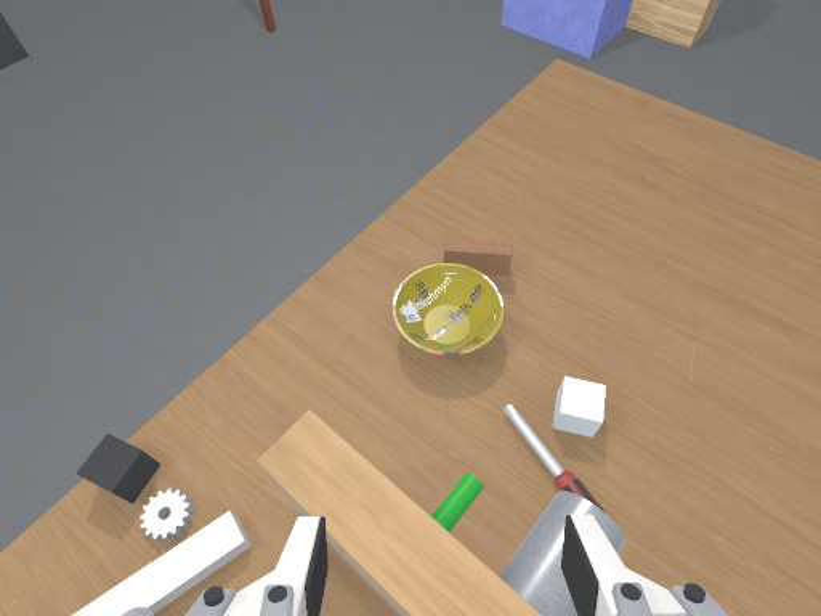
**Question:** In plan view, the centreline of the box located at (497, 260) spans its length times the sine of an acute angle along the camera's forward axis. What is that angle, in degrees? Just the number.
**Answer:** 6

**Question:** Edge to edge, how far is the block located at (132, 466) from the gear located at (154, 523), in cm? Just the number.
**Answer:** 1.5

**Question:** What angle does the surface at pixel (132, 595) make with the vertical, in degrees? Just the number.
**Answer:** 90

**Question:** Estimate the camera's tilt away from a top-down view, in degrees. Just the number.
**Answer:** 34

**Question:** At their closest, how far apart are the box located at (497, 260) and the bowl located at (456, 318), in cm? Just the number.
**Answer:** 1.6

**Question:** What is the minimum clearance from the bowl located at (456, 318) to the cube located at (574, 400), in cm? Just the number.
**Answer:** 7.0

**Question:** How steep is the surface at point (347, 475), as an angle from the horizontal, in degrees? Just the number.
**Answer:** 0

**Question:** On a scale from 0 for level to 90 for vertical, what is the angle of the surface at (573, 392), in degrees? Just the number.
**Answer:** 0

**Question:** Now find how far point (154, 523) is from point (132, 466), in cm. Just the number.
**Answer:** 4.9

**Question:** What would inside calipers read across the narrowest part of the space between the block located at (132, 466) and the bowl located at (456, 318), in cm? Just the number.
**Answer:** 23.4

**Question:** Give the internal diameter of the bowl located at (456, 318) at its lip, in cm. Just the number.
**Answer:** 9.9

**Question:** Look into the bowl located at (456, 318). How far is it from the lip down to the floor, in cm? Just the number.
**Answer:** 3.1

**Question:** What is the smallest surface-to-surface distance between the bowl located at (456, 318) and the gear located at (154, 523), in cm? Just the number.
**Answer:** 22.3

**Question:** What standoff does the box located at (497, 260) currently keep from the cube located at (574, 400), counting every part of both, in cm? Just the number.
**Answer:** 13.8

